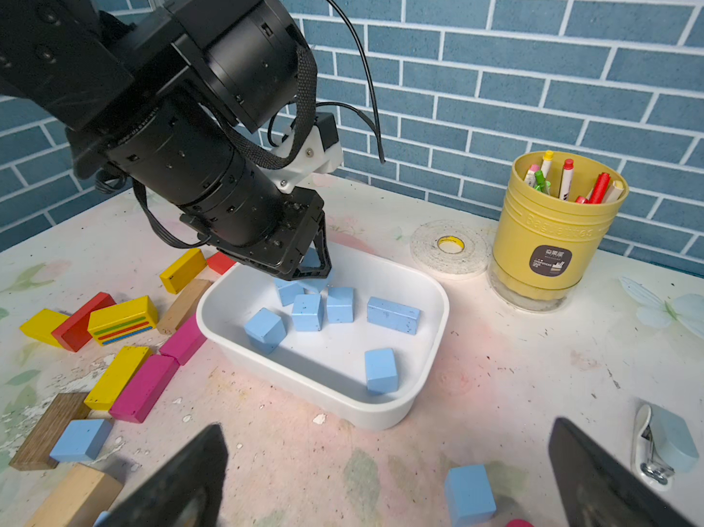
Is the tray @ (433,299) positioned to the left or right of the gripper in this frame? Right.
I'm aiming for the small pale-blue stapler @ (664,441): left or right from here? Right.
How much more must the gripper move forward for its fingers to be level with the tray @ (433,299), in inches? 9.8 inches.
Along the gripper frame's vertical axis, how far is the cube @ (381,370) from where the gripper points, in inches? Down: 6.3 inches.
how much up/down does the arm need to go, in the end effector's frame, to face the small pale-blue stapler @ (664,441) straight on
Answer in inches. Down: 6.5 inches.
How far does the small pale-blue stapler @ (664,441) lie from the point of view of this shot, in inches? 10.6 inches.
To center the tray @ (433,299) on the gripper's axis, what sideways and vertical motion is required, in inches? Right: 2.3 inches and down: 5.0 inches.
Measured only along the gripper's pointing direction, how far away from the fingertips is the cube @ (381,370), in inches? 7.0 inches.
